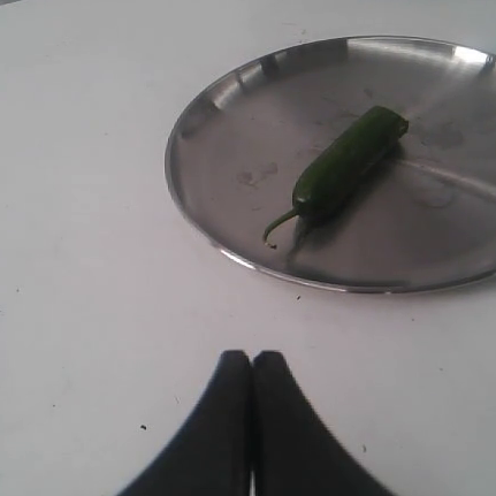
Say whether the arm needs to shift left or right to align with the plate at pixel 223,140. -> left
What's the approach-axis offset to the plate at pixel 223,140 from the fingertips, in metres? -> 0.300
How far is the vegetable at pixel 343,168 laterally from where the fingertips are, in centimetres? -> right: 5.7
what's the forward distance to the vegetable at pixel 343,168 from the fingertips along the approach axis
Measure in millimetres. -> 229
